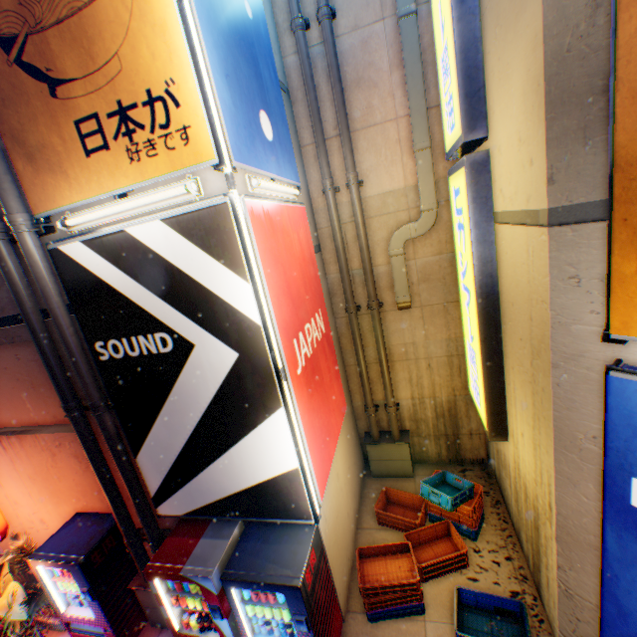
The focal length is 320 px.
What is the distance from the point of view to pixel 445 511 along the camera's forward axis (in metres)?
6.20

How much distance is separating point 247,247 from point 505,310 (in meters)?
3.66

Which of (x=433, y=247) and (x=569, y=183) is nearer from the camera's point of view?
(x=569, y=183)

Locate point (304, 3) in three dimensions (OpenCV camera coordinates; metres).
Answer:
(-0.26, -5.71, 5.78)

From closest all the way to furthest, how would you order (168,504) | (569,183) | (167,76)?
(569,183)
(167,76)
(168,504)

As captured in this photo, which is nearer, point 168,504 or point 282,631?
point 282,631

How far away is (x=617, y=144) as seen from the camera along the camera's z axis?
222cm

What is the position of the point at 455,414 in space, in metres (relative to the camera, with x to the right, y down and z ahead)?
(3.21, 2.25, 7.46)

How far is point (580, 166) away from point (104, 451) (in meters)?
6.85

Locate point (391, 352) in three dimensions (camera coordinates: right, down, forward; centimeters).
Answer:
(169, 79, 737)

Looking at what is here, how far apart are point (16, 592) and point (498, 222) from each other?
9633 millimetres

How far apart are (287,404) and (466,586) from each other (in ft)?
13.7

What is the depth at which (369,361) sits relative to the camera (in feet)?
24.8

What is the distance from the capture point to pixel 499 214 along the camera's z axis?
4.21 m

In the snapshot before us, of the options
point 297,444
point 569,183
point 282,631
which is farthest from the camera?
point 282,631

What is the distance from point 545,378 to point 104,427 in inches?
225

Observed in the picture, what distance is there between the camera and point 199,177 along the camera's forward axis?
3531mm

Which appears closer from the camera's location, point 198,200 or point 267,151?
point 198,200

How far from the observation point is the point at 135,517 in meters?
5.60

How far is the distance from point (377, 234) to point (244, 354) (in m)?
4.16

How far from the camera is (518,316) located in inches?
159

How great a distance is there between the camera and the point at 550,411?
11.2 ft

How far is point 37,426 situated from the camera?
5.82 metres
